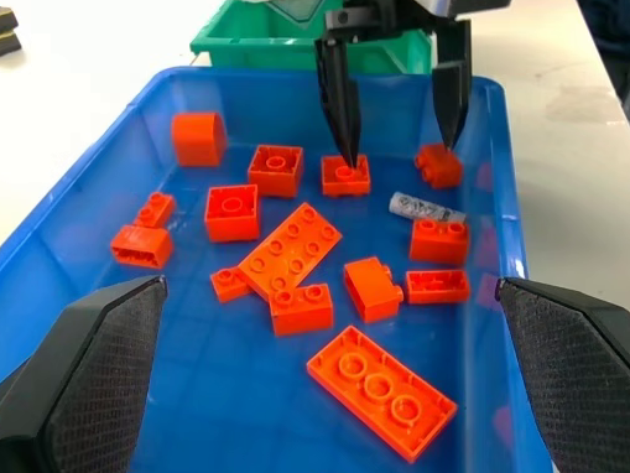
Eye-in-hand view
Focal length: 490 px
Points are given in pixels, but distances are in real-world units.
From pixel (81, 450), how far is pixel (38, 225)? Roughly is fine. Answer: ~8 in
Is pixel (468, 282) located more distant from the camera compared to pixel (81, 450)? Reply YES or NO. Answer: YES
Guess how far pixel (369, 9) is from the lens. Roughly is fine. Answer: ~10 in
what depth is pixel (204, 41) at
Roughly is fine. Answer: ~13 in
